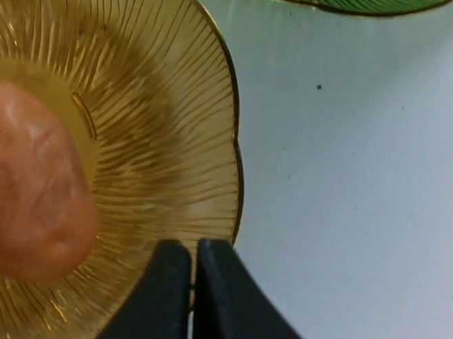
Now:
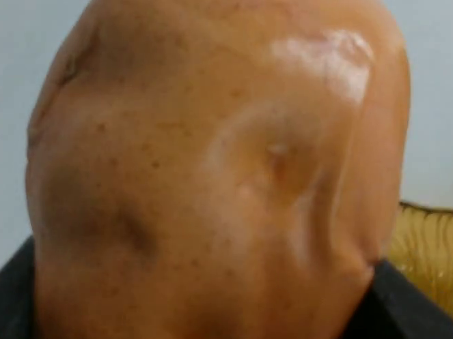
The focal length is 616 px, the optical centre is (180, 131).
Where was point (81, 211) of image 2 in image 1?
moved
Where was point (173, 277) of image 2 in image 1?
moved
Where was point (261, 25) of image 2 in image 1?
moved
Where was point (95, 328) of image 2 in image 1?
moved
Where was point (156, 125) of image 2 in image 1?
moved
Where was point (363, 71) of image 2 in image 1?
moved
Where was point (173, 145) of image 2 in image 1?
moved
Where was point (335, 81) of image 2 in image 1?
moved
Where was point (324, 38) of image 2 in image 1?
moved
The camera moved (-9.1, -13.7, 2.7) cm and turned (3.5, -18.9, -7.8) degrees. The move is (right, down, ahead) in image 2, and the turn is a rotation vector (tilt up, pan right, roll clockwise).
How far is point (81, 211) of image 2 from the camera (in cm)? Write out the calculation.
In image 1: it moved, so can't triangulate
Depth ~ 7.9 cm
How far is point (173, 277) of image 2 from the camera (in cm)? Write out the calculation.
In image 1: it moved, so can't triangulate
Depth ~ 7.5 cm
